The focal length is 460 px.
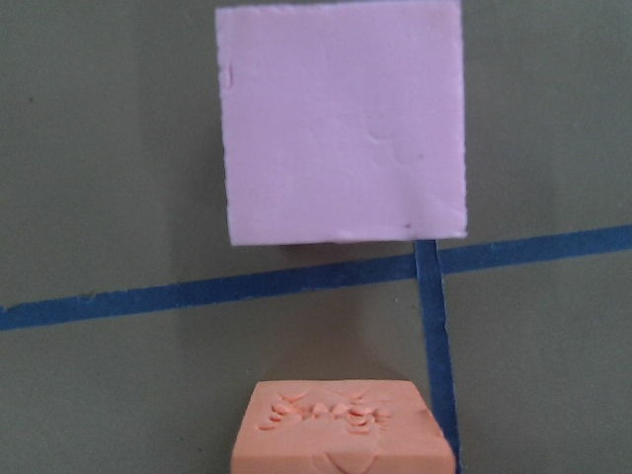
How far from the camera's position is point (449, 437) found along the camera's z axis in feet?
0.608

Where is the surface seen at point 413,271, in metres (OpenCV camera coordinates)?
(0.038, 0.013, 0.181)

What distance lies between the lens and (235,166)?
0.394 ft

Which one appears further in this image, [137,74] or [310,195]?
[137,74]

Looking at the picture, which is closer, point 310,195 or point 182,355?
point 310,195

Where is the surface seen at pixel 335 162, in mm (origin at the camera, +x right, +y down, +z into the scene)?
(5, -20, 120)

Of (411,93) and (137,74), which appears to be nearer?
(411,93)

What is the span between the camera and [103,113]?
17.6 centimetres

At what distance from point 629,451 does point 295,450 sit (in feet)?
0.489

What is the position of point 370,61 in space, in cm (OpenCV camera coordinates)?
(1.4, -4.6, 11.8)

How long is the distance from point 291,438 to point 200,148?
0.360ft

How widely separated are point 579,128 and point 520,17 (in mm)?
49

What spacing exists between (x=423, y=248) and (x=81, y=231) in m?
0.134

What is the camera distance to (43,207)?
0.584ft

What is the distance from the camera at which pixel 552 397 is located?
7.27 inches

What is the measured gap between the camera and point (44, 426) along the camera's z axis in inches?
7.19

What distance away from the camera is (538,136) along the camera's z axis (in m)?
0.179

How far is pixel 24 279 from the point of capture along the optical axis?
17.9 centimetres

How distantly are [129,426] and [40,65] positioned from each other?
0.145 meters

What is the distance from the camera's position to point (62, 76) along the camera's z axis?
17.5 cm

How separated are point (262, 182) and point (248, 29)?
39mm
